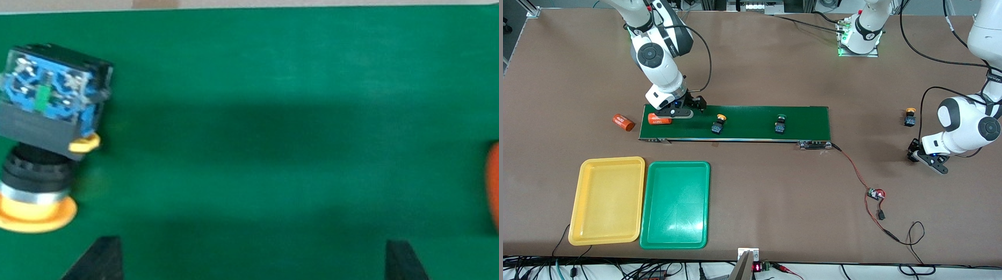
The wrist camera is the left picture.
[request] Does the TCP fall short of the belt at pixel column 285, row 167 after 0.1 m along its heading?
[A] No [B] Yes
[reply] A
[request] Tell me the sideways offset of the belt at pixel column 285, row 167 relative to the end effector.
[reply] 0.010 m right.
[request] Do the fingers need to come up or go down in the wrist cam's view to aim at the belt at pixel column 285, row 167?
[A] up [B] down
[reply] A
